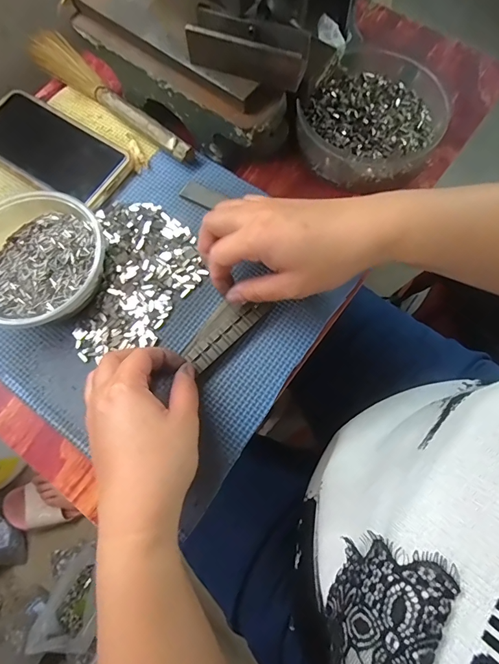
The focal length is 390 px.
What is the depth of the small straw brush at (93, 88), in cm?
39.1
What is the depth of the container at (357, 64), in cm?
38.0
